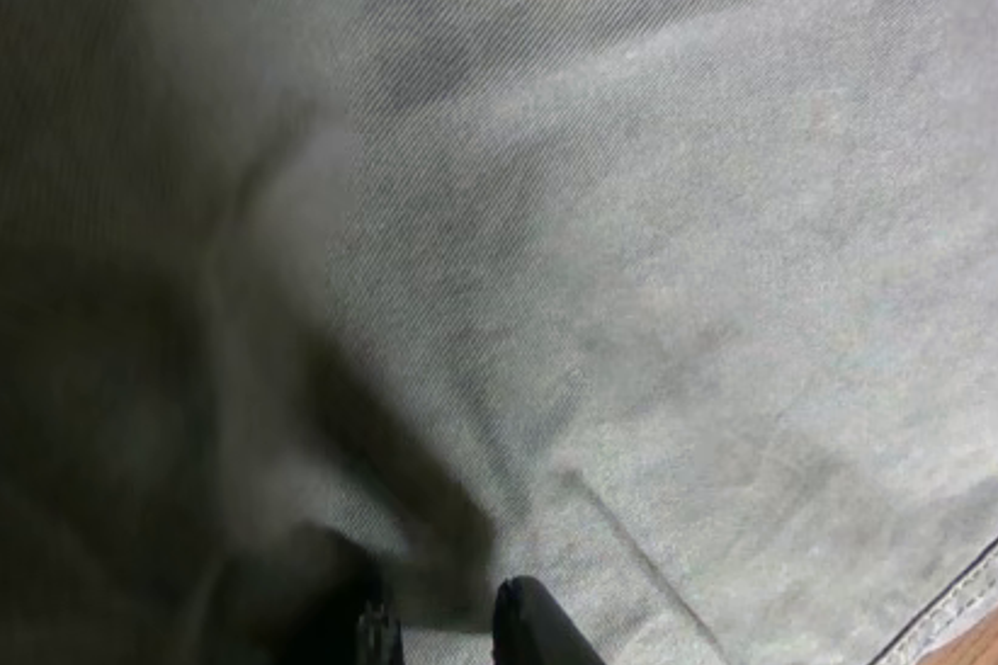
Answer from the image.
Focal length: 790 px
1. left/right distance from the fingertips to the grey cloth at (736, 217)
Right by 4.0 cm
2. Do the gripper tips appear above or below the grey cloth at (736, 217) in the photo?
Below
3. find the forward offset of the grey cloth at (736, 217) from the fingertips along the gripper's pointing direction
3.2 cm
